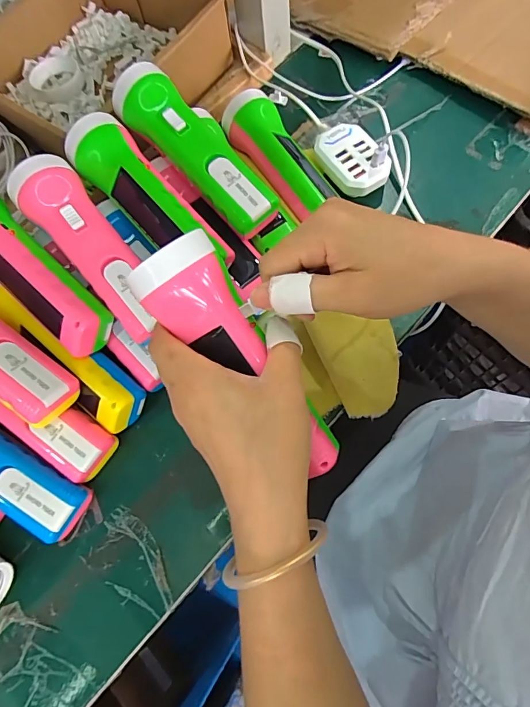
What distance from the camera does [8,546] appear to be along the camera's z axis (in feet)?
1.03

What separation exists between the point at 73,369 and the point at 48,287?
63 millimetres

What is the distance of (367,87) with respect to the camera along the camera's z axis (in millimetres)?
444

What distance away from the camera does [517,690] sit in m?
0.18

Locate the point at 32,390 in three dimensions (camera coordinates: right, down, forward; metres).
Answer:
(-0.159, 0.025, 0.286)

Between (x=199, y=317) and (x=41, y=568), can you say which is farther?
(x=41, y=568)

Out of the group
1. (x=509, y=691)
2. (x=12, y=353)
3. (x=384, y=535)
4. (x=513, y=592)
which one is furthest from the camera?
(x=384, y=535)

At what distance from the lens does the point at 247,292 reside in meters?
0.34

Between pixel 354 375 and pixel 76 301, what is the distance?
21.3 centimetres

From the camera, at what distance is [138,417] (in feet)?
1.11

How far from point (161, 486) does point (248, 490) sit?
0.490ft

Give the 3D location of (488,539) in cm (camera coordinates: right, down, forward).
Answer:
(13.9, 11.6, 26.0)

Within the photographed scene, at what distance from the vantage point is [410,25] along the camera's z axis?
1.468 feet

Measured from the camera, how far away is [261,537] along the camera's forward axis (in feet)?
0.67

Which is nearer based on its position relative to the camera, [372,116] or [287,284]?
[287,284]

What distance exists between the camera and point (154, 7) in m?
0.46

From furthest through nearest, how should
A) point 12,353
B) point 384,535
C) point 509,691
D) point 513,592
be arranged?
point 384,535 → point 12,353 → point 513,592 → point 509,691

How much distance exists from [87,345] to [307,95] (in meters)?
0.34

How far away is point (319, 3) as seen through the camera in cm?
48.1

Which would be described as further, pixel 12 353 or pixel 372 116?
pixel 372 116

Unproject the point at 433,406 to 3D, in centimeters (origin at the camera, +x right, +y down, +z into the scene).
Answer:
(19.2, 6.0, 47.4)

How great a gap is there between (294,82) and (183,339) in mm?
346

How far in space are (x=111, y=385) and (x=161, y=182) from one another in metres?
0.16
